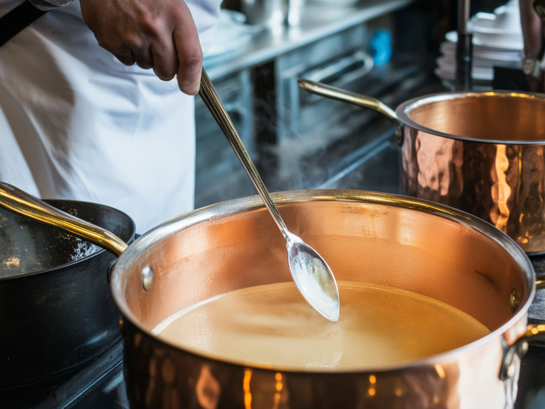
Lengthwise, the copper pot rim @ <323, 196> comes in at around 28.5 centimetres.
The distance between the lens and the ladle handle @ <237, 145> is 68.4 centimetres.
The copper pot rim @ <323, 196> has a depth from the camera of 67.8 centimetres.
